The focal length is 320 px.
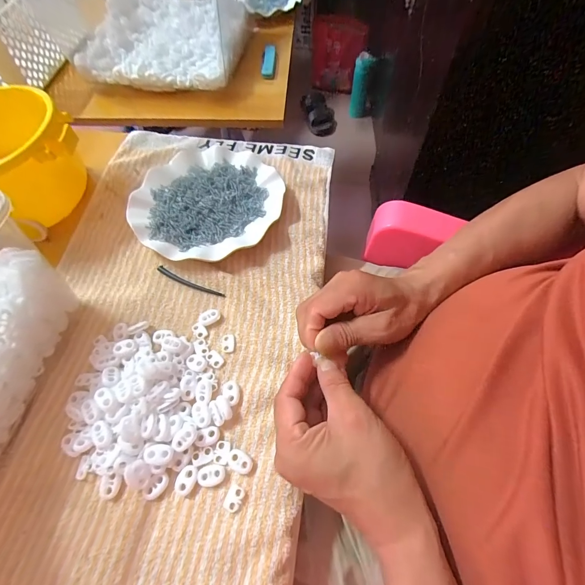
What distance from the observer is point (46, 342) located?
300 millimetres

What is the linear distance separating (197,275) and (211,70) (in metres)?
0.37

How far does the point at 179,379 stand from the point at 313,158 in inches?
13.61

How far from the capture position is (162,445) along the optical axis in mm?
267

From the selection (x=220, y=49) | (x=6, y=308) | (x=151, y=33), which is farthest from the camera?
(x=151, y=33)

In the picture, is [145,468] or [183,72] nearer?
[145,468]

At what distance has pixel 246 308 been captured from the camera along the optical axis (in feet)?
1.12

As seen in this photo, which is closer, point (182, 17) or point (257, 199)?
point (257, 199)

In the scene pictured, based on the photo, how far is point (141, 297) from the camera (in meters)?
0.35

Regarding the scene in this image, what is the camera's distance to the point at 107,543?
250mm

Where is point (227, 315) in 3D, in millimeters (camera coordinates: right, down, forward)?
(-70, 25, 342)

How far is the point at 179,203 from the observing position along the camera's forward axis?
39.6cm

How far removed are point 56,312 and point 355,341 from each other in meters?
0.28

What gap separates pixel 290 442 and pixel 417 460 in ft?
0.31

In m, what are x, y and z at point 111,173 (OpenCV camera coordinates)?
(-0.250, -0.165, 0.442)

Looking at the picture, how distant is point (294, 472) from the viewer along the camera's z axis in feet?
0.67

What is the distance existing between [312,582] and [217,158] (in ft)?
1.54

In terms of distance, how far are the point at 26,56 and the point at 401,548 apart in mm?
807

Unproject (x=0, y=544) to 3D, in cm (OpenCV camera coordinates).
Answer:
(-22.7, 19.6, 24.9)

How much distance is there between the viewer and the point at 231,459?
0.27 meters

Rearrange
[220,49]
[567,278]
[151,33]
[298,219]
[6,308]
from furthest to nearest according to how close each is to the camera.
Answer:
[151,33]
[220,49]
[298,219]
[6,308]
[567,278]

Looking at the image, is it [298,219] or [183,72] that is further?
[183,72]

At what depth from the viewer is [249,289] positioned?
0.35 metres
